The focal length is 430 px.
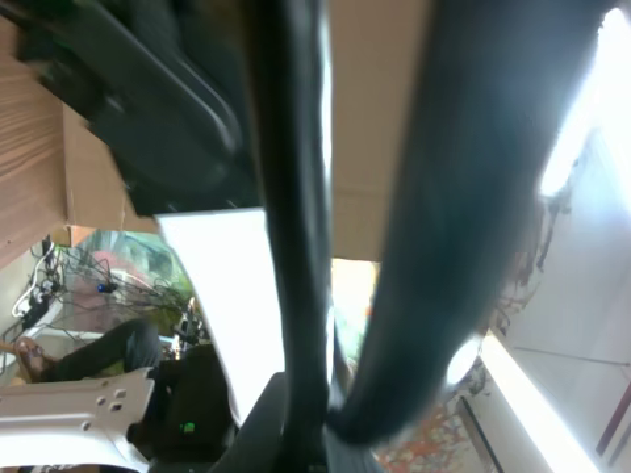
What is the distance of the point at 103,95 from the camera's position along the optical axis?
11.3 centimetres

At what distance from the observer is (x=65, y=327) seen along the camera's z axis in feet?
7.628

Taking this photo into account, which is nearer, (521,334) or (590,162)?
(590,162)

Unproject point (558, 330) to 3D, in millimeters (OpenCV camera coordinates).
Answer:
(1424, 553, 2517)

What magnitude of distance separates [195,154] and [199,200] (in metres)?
0.031

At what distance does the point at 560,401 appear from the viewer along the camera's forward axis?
251.4 cm

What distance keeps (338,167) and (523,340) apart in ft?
8.145

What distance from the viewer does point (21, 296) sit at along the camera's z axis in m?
2.065

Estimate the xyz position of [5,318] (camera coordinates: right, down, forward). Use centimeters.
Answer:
(-146.4, 38.9, 195.9)

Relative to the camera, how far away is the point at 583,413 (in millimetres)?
2375

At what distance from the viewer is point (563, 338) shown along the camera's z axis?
2.492 m

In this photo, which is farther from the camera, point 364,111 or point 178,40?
point 364,111

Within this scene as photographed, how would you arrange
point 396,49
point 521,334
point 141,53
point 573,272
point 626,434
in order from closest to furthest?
point 141,53 < point 396,49 < point 626,434 < point 573,272 < point 521,334

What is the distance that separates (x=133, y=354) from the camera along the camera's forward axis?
162.5cm

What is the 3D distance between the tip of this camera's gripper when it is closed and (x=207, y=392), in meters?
0.232

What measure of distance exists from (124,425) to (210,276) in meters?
0.181

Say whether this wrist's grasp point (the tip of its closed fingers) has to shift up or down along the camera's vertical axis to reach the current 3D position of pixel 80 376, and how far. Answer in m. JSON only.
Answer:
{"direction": "down", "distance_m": 0.484}

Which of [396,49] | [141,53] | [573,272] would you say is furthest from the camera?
[573,272]

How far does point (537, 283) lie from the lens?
2.643m

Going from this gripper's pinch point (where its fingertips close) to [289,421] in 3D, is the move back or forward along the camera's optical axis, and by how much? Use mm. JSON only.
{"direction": "back", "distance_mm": 26}

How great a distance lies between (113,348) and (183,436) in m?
1.533

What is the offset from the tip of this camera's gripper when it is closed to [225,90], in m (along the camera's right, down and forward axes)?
(-0.023, -0.076, 0.026)

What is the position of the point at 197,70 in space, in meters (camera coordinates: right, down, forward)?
(-0.032, -0.045, 0.115)

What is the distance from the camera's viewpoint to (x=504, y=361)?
6.297 ft

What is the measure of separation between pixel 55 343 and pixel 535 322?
2.786 meters

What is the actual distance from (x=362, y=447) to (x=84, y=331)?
2649mm

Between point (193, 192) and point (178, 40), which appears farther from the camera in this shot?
point (193, 192)
